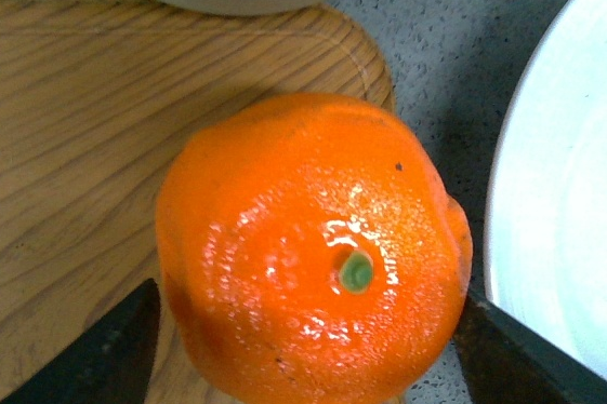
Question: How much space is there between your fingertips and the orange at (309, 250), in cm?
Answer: Looks like 2.6 centimetres.

